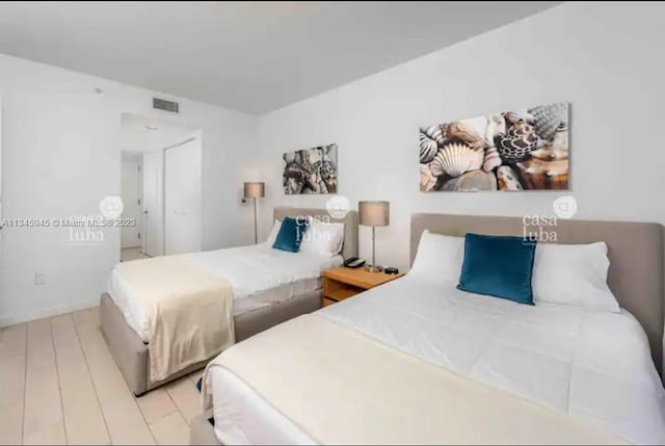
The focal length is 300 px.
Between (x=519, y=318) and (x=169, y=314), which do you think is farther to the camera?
(x=169, y=314)

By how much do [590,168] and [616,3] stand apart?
0.91 m

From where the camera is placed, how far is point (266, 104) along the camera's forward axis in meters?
3.93

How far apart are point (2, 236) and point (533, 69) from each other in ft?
14.5

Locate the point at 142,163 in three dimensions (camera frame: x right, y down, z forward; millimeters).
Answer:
(-3884, -1213, 6242)

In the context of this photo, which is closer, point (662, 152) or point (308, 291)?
point (662, 152)

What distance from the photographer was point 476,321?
1.47 metres

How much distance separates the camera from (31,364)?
81.4 inches

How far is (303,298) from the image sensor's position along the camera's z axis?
261cm

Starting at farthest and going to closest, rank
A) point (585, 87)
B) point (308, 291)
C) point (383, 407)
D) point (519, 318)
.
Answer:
point (308, 291), point (585, 87), point (519, 318), point (383, 407)

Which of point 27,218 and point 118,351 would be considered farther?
point 27,218

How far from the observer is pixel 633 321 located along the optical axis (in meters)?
1.52

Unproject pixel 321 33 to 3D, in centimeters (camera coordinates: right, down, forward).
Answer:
(-8, -135, 218)

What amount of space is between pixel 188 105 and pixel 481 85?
3.30 m

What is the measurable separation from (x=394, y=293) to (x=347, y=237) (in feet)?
4.33

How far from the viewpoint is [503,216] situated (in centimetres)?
220

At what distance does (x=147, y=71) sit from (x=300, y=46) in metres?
1.62

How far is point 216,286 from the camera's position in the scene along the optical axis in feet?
6.86

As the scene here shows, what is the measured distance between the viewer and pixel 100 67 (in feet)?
9.30

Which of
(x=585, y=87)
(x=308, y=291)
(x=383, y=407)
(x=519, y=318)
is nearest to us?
(x=383, y=407)

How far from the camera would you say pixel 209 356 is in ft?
6.68

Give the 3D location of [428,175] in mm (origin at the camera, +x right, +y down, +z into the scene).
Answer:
(818, -407, 2594)

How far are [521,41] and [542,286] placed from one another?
1.60 meters
